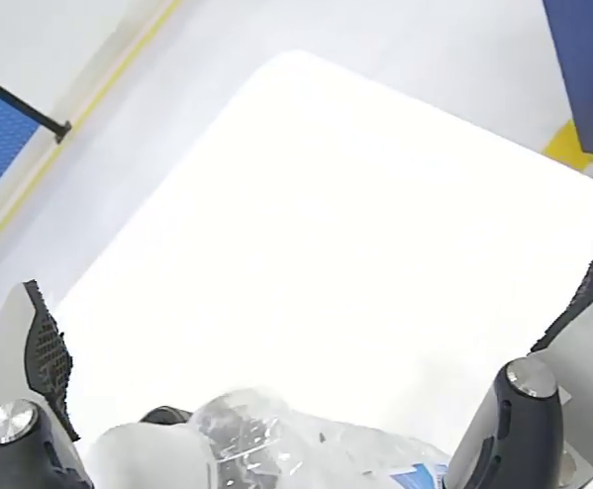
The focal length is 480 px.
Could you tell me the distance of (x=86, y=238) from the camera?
2.095 m

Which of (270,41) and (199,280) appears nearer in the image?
(199,280)

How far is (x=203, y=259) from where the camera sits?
42.7 cm

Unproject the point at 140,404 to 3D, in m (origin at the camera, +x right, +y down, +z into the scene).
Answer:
(-0.133, 0.132, 0.394)

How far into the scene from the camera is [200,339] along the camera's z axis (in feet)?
1.261

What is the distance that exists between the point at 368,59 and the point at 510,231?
133.2 centimetres

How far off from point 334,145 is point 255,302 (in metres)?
0.142

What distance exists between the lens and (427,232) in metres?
0.303

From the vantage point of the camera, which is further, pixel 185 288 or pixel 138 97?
pixel 138 97

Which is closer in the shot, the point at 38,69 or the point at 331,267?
the point at 331,267

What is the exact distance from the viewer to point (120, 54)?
2740 mm

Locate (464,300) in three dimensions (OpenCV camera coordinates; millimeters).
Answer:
(91, 33, 268)

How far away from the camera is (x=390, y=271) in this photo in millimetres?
307

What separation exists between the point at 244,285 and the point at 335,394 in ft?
0.417

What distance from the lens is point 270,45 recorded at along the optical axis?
1.874m

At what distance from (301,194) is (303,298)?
0.092 metres

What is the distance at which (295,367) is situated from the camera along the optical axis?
318mm
